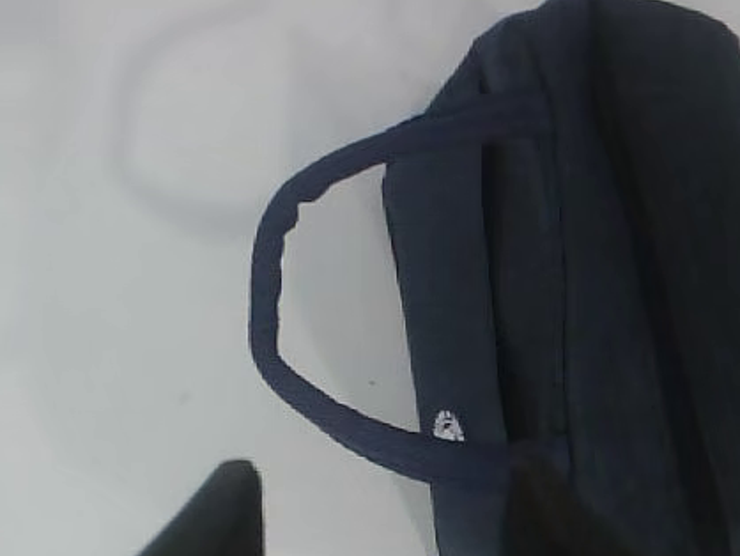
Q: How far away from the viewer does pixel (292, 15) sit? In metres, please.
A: About 0.493 m.
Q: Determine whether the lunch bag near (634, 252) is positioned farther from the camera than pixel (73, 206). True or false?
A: false
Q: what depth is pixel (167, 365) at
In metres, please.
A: I'd say 0.453 m.
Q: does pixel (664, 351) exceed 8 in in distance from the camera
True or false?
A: true
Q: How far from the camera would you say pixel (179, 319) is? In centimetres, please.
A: About 45.8 cm.
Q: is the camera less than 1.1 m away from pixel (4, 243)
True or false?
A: true
